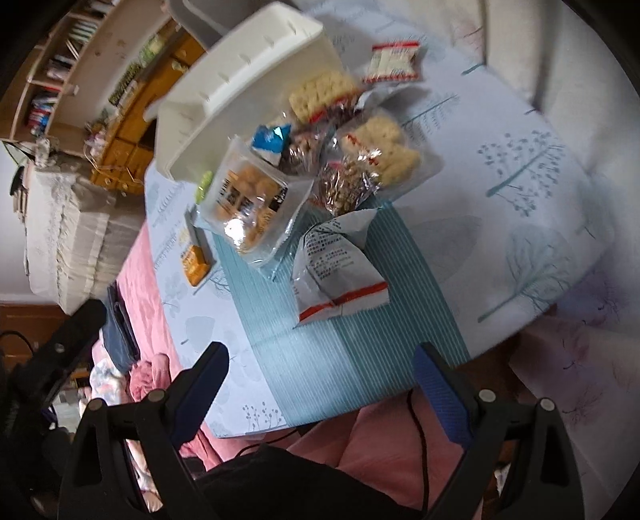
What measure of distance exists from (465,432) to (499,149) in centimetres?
25.9

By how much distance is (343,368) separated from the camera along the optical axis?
0.250m

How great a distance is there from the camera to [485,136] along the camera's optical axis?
0.186m

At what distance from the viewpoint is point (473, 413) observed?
6.4 cm

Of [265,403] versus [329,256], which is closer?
[329,256]

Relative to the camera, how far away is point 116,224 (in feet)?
3.669

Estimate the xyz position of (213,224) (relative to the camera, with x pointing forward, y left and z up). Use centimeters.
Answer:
(29.2, 14.1, 6.7)

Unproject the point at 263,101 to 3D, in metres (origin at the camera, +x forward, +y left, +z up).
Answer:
(0.251, 0.075, 0.225)

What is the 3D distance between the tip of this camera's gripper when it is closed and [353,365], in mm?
133

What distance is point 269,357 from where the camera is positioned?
0.291 meters

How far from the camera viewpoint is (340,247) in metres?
0.195

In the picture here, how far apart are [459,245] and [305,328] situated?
0.602 ft

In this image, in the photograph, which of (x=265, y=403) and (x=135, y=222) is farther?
(x=135, y=222)

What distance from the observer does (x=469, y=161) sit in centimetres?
19.7

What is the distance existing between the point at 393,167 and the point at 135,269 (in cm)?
96.0

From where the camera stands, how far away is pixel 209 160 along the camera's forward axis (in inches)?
12.26

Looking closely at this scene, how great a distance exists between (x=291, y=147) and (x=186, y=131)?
0.314m

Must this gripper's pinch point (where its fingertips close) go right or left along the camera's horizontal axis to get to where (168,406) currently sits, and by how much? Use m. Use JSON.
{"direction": "left", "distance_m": 0.057}

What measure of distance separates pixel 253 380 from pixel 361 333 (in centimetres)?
16.7

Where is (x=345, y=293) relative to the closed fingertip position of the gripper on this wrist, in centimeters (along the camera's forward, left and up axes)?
(6.2, -1.8, 2.3)

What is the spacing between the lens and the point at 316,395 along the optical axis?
0.262 meters

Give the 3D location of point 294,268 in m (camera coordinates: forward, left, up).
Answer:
(0.207, 0.023, 0.007)

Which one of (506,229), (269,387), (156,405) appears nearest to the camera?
(156,405)

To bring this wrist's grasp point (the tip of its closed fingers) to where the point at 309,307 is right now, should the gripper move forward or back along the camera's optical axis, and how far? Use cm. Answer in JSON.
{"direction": "forward", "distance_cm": 8.3}

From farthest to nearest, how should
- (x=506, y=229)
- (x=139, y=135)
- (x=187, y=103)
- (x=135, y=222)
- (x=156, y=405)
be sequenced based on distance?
(x=135, y=222) → (x=139, y=135) → (x=187, y=103) → (x=506, y=229) → (x=156, y=405)

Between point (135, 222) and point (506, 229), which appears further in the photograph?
point (135, 222)

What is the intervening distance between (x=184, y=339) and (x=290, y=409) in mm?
236
